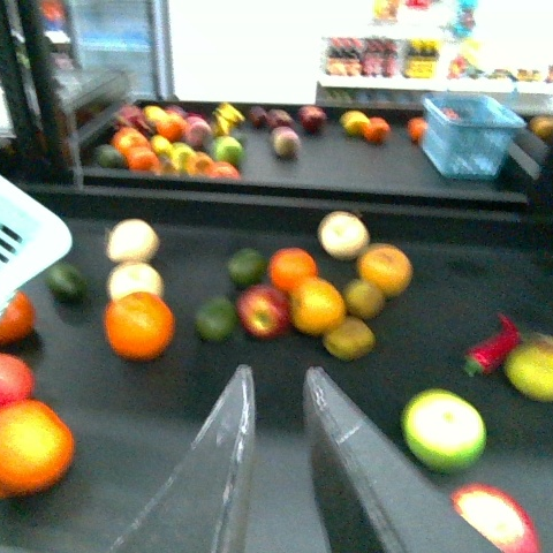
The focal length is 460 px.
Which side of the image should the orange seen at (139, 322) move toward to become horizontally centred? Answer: Right
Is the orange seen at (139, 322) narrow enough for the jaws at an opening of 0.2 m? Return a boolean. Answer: True
